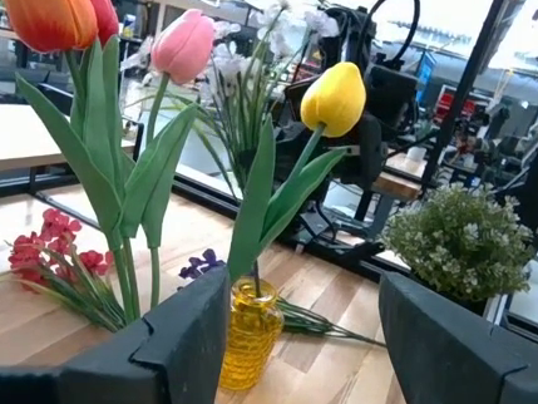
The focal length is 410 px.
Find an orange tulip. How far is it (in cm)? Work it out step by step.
Position in the image: (52, 15)
Edge pixels: (10, 21), (95, 21)
Size in the image = 95 - 10 = 85 px
Physical size ≈ 3.6 cm
Distance from the camera = focal length * physical size / size in the image = 410 * 3.6 / 85 = 17.4 cm
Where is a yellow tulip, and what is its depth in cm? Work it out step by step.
Position in the image: (334, 102)
Edge pixels: (310, 128), (360, 77)
Size in the image = sqrt((360 - 310)^2 + (128 - 77)^2) = 71 px
Physical size ≈ 3.9 cm
Distance from the camera = focal length * physical size / size in the image = 410 * 3.9 / 71 = 22.5 cm
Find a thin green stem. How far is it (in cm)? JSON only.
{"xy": [163, 80], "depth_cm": 24.4}
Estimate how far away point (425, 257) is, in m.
0.52
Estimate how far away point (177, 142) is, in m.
0.25
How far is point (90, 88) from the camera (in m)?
0.20
